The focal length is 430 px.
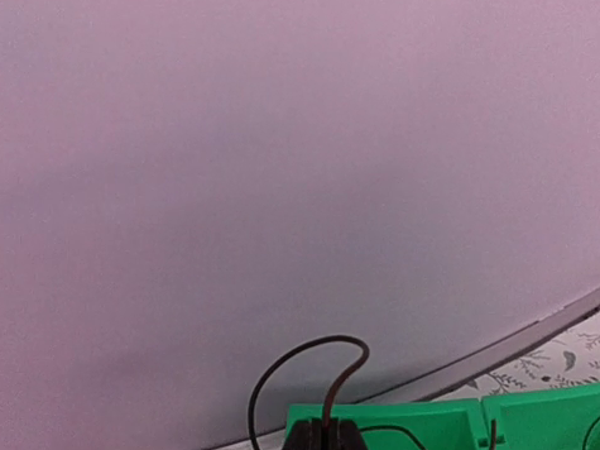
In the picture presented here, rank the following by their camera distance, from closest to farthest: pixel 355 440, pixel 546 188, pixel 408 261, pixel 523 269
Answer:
pixel 355 440
pixel 408 261
pixel 546 188
pixel 523 269

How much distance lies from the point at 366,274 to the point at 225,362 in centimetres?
11.4

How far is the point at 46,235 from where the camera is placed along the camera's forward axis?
7.99 inches

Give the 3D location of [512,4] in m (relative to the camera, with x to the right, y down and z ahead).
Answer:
(0.137, -0.144, 0.232)

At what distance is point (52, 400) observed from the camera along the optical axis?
24.8 centimetres

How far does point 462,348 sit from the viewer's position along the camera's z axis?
0.378 metres

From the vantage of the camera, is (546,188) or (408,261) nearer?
(408,261)

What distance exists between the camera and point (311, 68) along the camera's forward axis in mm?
213

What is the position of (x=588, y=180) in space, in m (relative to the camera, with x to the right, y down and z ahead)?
(0.269, -0.041, 0.340)

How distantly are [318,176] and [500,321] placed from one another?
0.262 metres

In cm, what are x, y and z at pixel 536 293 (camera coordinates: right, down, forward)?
(23.7, 7.1, 38.5)

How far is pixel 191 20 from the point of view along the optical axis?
0.183 metres

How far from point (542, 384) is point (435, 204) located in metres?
0.205

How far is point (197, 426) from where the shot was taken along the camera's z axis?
0.996ft

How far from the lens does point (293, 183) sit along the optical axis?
24.0cm

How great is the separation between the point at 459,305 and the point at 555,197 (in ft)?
0.419

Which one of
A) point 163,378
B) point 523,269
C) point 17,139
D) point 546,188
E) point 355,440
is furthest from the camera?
point 523,269

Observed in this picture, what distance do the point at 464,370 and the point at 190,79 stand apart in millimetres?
334

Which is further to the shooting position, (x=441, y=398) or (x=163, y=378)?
(x=441, y=398)

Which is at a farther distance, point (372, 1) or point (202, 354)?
point (202, 354)

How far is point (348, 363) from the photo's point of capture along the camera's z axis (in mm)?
326

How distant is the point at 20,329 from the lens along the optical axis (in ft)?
0.720

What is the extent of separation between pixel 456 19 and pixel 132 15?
181 millimetres
